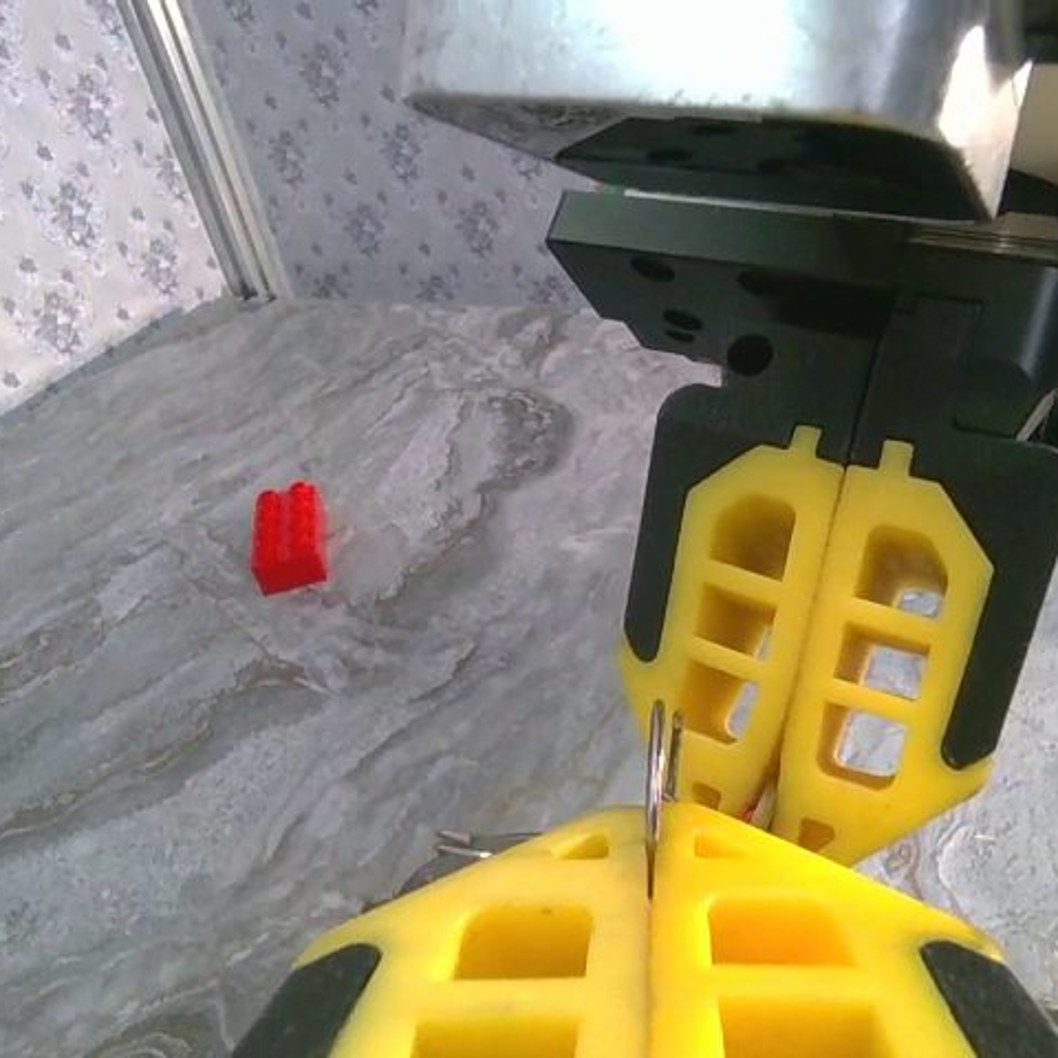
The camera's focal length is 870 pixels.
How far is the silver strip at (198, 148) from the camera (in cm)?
76.7
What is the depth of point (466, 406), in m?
0.556
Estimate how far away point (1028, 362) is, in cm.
10.1
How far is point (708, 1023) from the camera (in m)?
0.055
